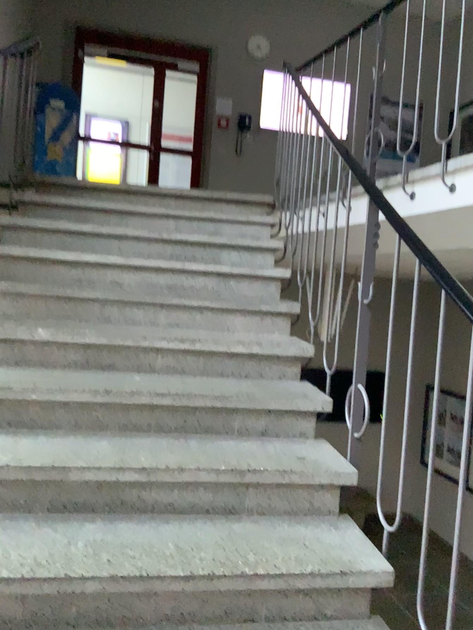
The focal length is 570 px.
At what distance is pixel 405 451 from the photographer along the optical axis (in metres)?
1.58

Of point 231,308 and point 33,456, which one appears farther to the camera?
point 231,308

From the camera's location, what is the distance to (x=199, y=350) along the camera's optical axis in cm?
235

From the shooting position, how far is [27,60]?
347 cm

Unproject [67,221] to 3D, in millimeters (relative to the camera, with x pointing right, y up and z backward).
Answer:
(-955, 528, -3173)

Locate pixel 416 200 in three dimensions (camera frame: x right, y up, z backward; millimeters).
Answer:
(862, 549, -2706)

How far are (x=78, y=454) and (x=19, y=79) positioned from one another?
2.56m

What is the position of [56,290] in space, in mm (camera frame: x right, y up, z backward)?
(-849, 117, -2659)

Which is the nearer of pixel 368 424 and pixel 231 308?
pixel 368 424

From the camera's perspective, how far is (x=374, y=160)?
2999mm

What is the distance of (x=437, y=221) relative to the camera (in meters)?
2.80

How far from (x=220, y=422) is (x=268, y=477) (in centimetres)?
34

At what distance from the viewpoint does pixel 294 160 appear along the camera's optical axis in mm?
3558

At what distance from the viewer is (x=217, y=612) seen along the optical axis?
4.94ft

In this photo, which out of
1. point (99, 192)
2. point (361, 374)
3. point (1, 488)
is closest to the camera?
point (1, 488)

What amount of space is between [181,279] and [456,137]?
1.43 metres

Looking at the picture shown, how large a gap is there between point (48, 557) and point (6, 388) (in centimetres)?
70

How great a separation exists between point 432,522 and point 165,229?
238cm

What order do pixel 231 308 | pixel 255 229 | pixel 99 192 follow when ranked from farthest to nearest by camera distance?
pixel 99 192
pixel 255 229
pixel 231 308

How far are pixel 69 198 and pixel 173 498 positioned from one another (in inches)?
95.6

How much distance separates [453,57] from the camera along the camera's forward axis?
2.46 metres

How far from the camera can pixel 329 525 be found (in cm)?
176

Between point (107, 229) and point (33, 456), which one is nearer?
point (33, 456)
